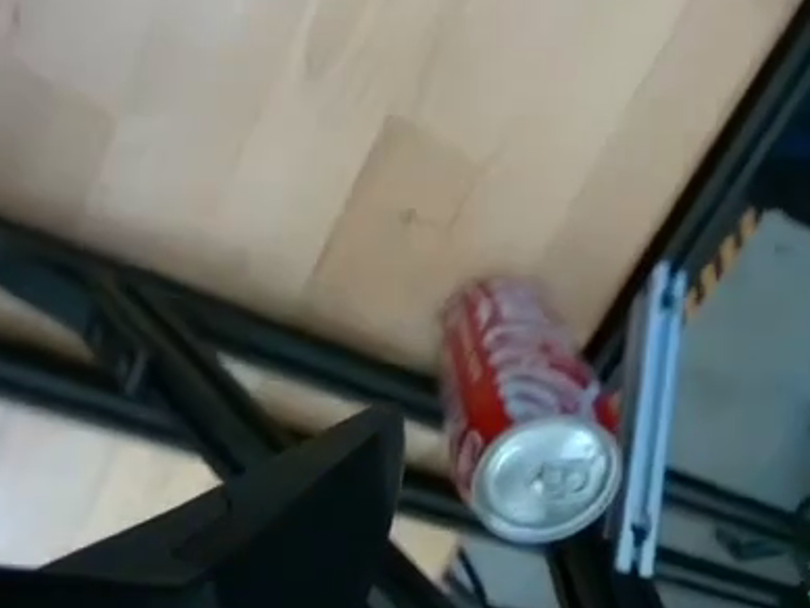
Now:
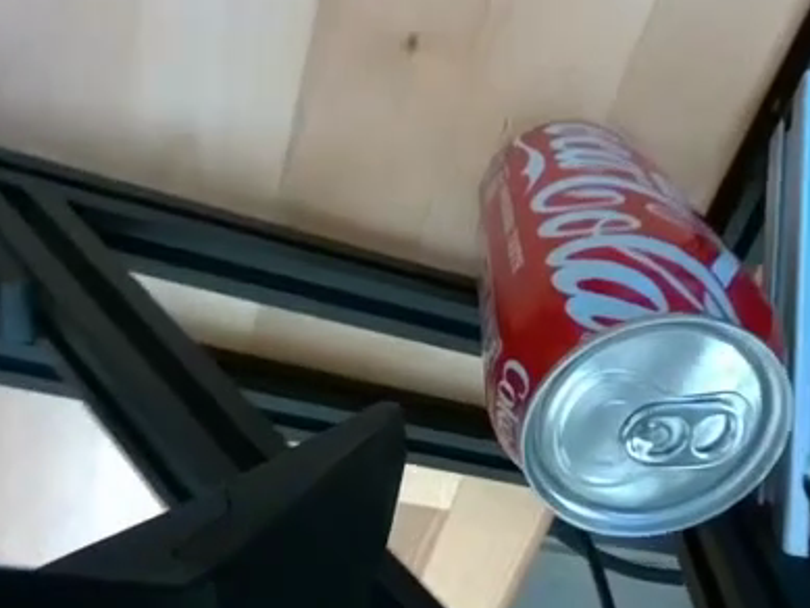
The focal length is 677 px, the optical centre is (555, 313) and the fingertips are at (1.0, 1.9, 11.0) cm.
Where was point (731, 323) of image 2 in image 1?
[592, 423]
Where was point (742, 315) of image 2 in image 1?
[598, 419]
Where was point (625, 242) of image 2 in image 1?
[539, 371]
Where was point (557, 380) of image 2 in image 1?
[497, 446]
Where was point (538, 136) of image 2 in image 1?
[485, 289]
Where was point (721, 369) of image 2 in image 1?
[583, 447]
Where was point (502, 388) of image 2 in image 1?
[466, 447]
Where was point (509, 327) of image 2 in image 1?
[471, 414]
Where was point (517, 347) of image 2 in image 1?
[476, 425]
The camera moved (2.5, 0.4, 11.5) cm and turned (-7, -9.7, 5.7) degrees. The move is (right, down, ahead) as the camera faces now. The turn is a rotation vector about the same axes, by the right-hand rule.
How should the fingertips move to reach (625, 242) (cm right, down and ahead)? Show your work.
Same point in image 1: (539, 371)
Lens distortion: small
Corrected for the turn = (539, 371) rotated by (7, 9.7, -5.7) degrees = (656, 284)
Parallax in y = 284 - 242 = 42 px
Pixels from centre = 284 - 313 = -29 px
Depth = (focal length * move down - pixels from centre * move ahead) / parallax = (677 * 0.4 - (-29) * 11.5) / 42 = (270.8 - (-333.5)) / 42 = 604.3 / 42 = 14.4 cm
Right of the camera = (x - centre x) * depth / focal length = (625 - 555) * 14.4 / 677 = 1.5 cm
Down from the camera = (y - centre y) * depth / focal length = (242 - 313) * 14.4 / 677 = -1.5 cm
From the fingertips = (right, down, depth) - fingertips = (1.5, -1.5, 14.4) - (1.0, 1.9, 11.0) = (0.5, -3.4, 3.4) cm
Between the fingers? no
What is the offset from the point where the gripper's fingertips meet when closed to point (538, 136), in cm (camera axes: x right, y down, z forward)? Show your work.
Same point in image 1: (485, 289)
Lens distortion: small
Corrected for the turn = (485, 289) rotated by (7, 9.7, -5.7) degrees = (594, 207)
Parallax in y = 207 - 136 = 71 px
Pixels from centre = 207 - 313 = -106 px
Depth = (focal length * move down - pixels from centre * move ahead) / parallax = (677 * 0.4 - (-106) * 11.5) / 71 = (270.8 - (-1219)) / 71 = 1489.8 / 71 = 21.0 cm
Right of the camera = (x - centre x) * depth / focal length = (538 - 555) * 21.0 / 677 = -0.5 cm
Down from the camera = (y - centre y) * depth / focal length = (136 - 313) * 21.0 / 677 = -5.5 cm
From the fingertips = (right, down, depth) - fingertips = (-0.5, -5.5, 21.0) - (1.0, 1.9, 11.0) = (-1.5, -7.4, 10.0) cm
Between the fingers? no
